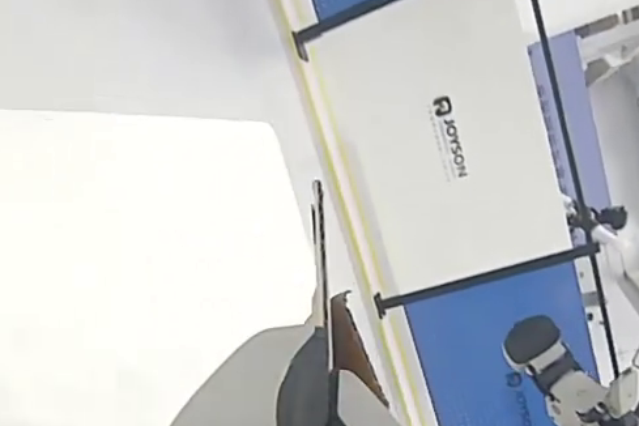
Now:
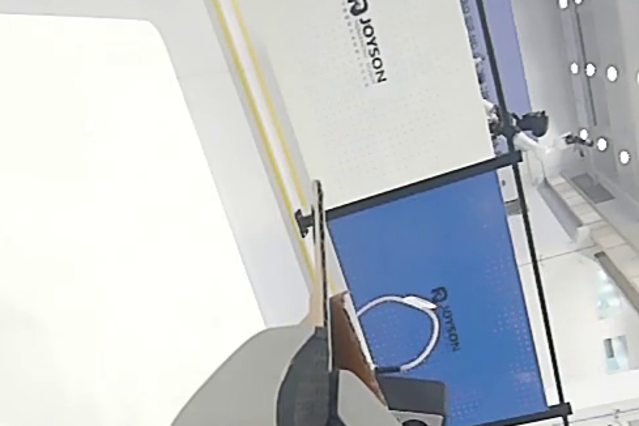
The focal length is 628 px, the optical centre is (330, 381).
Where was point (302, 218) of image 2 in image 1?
[381, 301]
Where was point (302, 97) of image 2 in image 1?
[387, 188]
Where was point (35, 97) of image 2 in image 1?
[177, 177]
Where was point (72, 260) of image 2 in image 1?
[195, 310]
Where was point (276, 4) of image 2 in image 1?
[367, 106]
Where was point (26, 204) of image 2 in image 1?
[165, 261]
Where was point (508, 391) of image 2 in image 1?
out of view
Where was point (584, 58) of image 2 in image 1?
out of view
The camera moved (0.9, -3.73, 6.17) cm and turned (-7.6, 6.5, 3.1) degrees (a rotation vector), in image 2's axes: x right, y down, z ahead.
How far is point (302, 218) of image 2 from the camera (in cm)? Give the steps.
In image 1: (381, 301)
Lens distortion: small
Without the rotation = (381, 301) rotated by (7.6, -6.5, -3.1) degrees = (303, 214)
Disparity in y = 214 - 218 = -4 px, too small to triangulate
Depth by eye ≈ 330.2 cm
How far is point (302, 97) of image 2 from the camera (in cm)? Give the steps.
In image 1: (387, 188)
Lens distortion: small
Without the rotation = (387, 188) rotated by (7.6, -6.5, -3.1) degrees = (303, 92)
Disparity in y = 92 - 97 = -5 px, too small to triangulate
Depth by eye ≈ 305.5 cm
